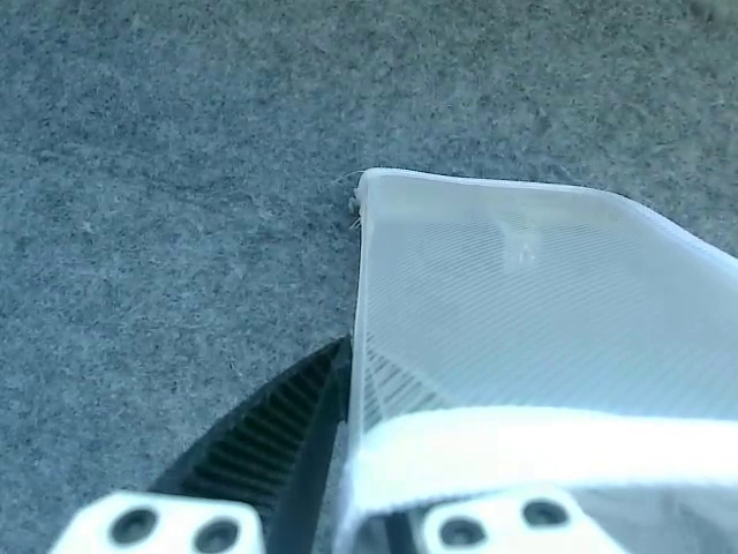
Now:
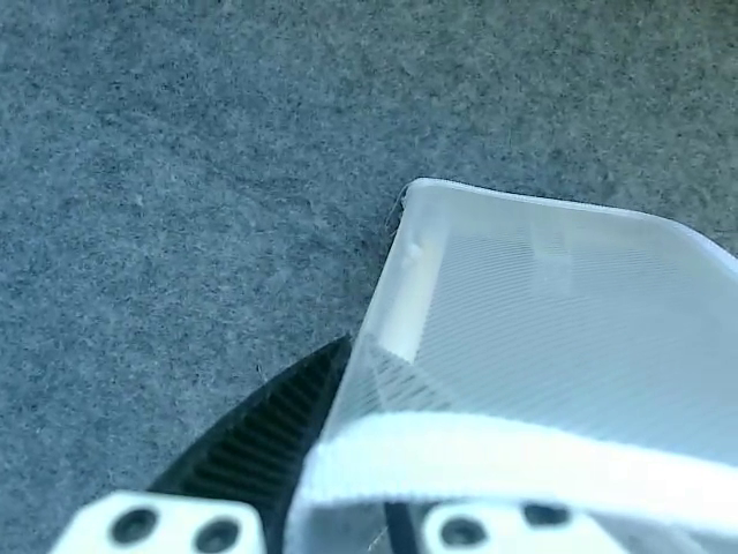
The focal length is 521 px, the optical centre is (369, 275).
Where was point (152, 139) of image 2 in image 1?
[89, 166]
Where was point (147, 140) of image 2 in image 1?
[84, 168]
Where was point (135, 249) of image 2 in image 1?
[94, 275]
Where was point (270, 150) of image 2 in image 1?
[203, 154]
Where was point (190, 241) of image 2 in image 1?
[144, 257]
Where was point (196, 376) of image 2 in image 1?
[174, 384]
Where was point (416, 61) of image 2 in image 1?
[329, 38]
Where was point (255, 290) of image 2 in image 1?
[215, 291]
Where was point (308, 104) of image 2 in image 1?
[231, 102]
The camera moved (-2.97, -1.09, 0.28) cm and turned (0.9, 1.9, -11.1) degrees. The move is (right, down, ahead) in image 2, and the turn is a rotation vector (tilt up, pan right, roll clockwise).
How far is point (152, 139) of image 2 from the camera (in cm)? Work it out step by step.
Match in image 1: (89, 166)
Lens distortion: small
Without the rotation = (89, 166) rotated by (-0.9, -1.9, 11.1) degrees = (94, 118)
Disparity in x = 94 - 152 = -58 px
Pixels from centre = 94 - 369 = -275 px
Depth = (focal length · move right - pixels from centre · move ahead) / disparity = (521 · (-2.97) - (-275) · 0.28) / (-58) = (-1547.37 - (-77)) / (-58) = -1470.37 / (-58) = 25.4 cm
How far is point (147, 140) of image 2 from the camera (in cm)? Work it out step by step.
Match in image 1: (84, 168)
Lens distortion: small
Without the rotation = (84, 168) rotated by (-0.9, -1.9, 11.1) degrees = (88, 119)
Disparity in x = 88 - 147 = -59 px
Pixels from centre = 88 - 369 = -281 px
Depth = (focal length · move right - pixels from centre · move ahead) / disparity = (521 · (-2.97) - (-281) · 0.28) / (-59) = (-1547.37 - (-78.68)) / (-59) = -1468.69 / (-59) = 24.9 cm
